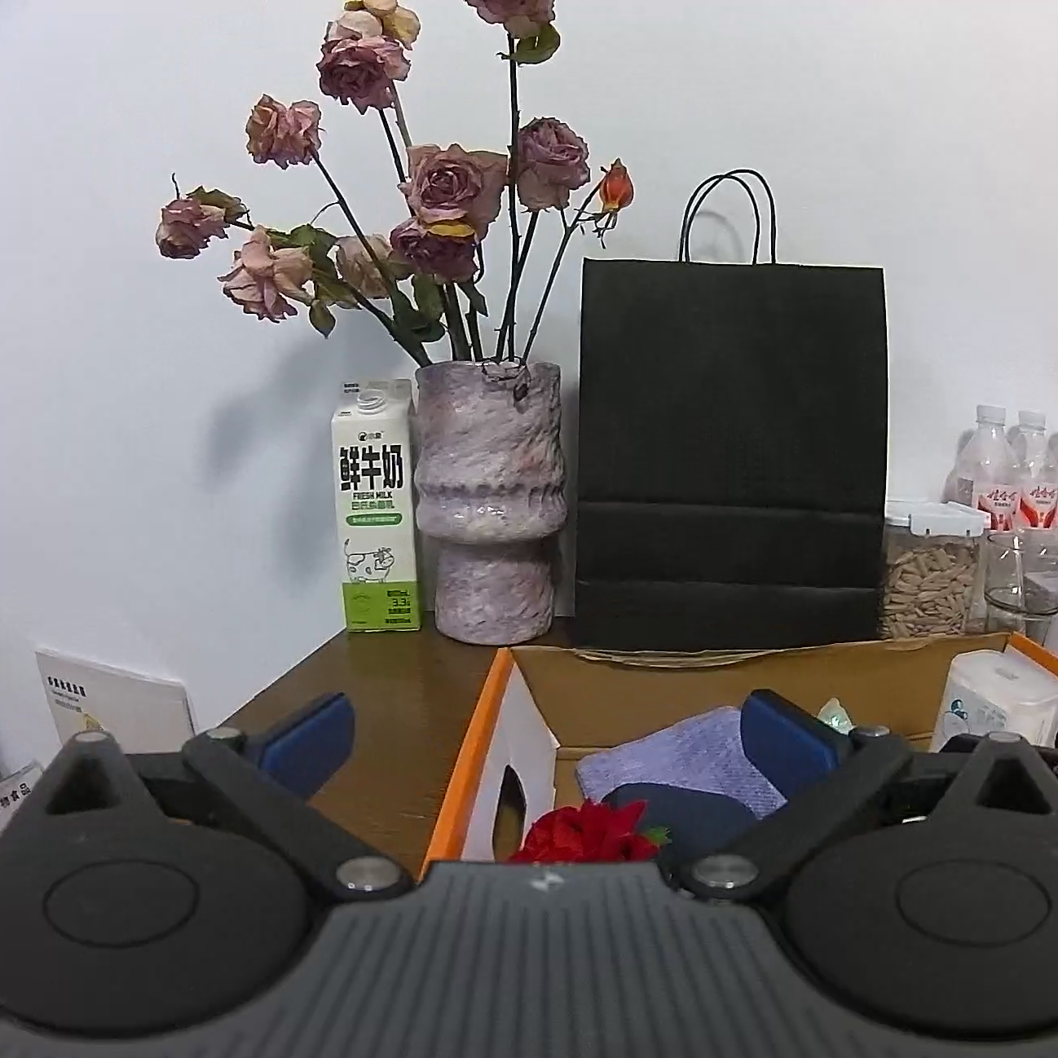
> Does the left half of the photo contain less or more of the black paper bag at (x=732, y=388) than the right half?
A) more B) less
B)
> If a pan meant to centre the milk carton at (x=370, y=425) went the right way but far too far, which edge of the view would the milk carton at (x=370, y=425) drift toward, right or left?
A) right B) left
A)
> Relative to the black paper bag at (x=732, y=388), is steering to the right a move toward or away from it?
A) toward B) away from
A)
